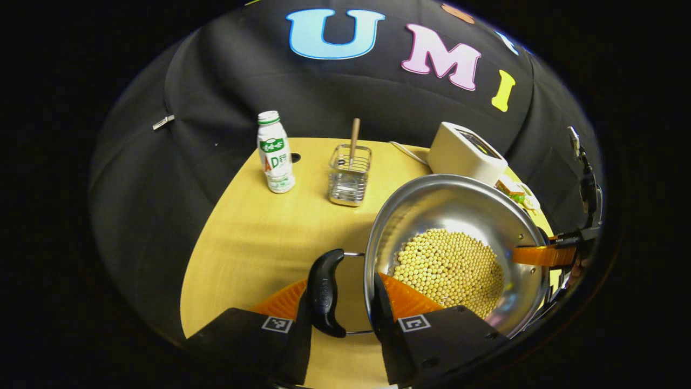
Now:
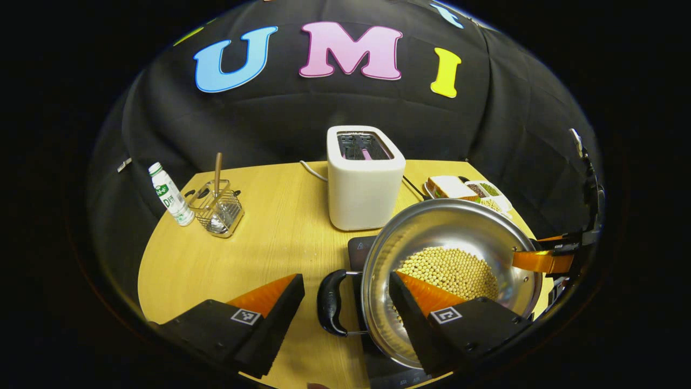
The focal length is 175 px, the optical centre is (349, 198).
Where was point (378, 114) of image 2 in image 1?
[453, 115]
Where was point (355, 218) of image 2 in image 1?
hidden
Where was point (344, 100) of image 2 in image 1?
[431, 98]
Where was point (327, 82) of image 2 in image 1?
[421, 80]
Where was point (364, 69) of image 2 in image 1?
[451, 76]
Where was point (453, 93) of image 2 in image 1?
[505, 108]
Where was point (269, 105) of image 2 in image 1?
[367, 85]
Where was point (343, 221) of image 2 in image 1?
hidden
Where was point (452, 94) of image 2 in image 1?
[504, 108]
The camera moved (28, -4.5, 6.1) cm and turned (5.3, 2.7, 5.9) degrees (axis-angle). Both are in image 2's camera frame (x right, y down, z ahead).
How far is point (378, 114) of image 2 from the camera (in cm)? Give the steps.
In image 1: (453, 115)
Lens distortion: too large to triangulate
Depth: about 58.9 cm
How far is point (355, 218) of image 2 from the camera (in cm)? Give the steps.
In image 1: hidden, so can't triangulate
Depth: about 31.5 cm
